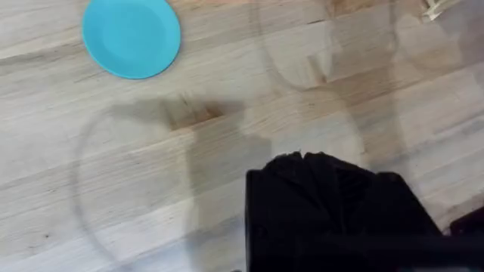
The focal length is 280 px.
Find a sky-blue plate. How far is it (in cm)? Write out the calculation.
Pixel: (130, 26)
Opposite edges: (84, 39), (180, 39)
Apparent span = 180 - 84 = 96 px
Physical span ≈ 11.3 cm
Distance = focal length · physical span / apparent span = 280 · 11.3 / 96 = 33.0 cm
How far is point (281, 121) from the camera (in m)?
0.396
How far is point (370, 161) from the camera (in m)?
0.431
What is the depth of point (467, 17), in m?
0.468
